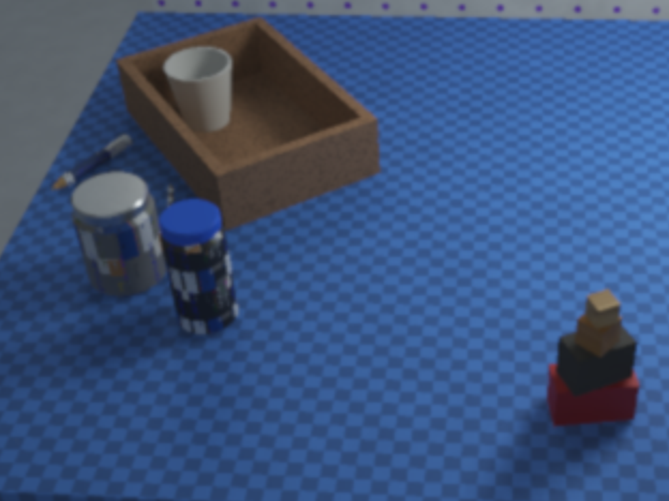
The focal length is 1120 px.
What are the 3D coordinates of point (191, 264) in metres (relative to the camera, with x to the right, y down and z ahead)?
(-0.133, 0.013, 1.061)

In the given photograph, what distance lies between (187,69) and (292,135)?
0.520ft

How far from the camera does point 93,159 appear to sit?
1.356m

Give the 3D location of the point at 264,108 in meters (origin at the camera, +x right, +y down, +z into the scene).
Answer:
(-0.088, -0.182, 1.445)

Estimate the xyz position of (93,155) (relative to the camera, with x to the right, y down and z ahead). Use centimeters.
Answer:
(-28.7, -11.4, 136.2)

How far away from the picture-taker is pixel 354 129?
49.90 inches

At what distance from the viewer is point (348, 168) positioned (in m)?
1.294

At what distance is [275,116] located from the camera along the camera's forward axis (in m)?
1.428

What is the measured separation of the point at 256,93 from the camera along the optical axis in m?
1.475

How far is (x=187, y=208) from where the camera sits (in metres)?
1.073

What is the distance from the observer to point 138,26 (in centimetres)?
164.4

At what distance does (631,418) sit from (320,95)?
0.579 metres

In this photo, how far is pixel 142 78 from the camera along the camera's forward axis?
1378 millimetres

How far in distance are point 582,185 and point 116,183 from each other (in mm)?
521

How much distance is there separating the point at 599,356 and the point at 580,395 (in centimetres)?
4.5

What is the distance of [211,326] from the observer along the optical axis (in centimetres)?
111.2
